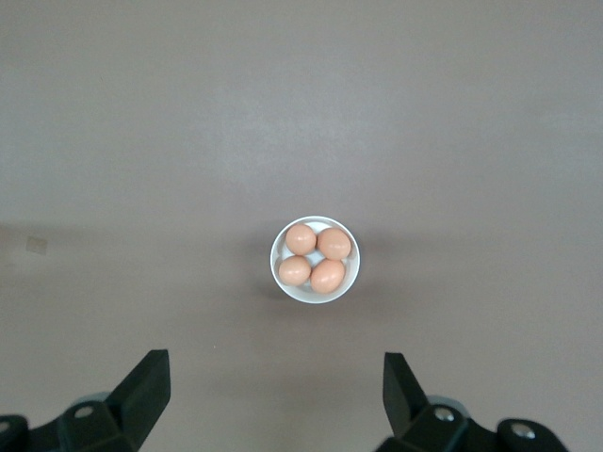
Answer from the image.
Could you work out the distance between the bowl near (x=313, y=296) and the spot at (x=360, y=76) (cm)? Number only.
30.9

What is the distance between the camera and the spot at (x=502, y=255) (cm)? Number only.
53.0

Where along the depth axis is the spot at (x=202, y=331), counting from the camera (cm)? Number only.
55.0

